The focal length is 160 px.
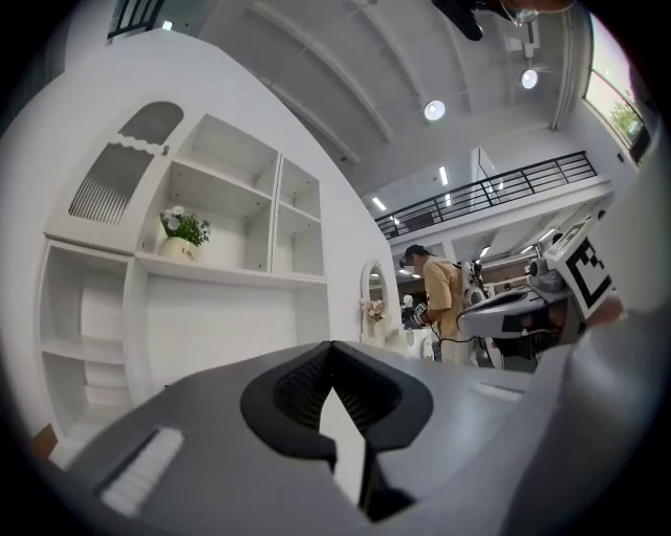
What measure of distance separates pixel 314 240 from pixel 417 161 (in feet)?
20.575

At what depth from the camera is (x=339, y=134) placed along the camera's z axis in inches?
169.36

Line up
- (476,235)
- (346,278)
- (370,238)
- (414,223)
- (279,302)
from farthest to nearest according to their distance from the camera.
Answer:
(414,223)
(476,235)
(370,238)
(346,278)
(279,302)

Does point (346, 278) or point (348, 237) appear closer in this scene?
point (346, 278)

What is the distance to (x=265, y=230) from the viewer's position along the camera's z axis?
22.46 inches

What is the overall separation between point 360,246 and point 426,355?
132.5 centimetres

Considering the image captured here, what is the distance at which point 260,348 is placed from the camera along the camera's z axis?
65.0cm

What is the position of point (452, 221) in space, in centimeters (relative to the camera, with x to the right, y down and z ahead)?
(309.1, -115.4, 345.8)

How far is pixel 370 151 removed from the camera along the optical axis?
15.688ft

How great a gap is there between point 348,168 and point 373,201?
168.2 cm

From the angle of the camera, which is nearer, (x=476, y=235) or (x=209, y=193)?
(x=209, y=193)

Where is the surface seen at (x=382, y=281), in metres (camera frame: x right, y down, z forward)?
(0.580, 0.180, 1.811)

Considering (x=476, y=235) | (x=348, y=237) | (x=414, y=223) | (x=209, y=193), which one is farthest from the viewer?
(x=414, y=223)

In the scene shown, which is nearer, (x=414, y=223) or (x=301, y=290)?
(x=301, y=290)

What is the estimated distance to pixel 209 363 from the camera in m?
0.465

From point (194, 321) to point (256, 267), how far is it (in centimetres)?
32.9

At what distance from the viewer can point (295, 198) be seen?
1011mm

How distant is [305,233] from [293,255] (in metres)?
0.151

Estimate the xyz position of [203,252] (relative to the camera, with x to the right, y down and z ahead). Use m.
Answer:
(-0.528, -0.054, 0.545)

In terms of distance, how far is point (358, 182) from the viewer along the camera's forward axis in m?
5.649

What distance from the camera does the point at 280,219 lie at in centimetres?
73.4

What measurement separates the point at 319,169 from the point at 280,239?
981mm

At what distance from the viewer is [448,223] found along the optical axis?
355.1 centimetres
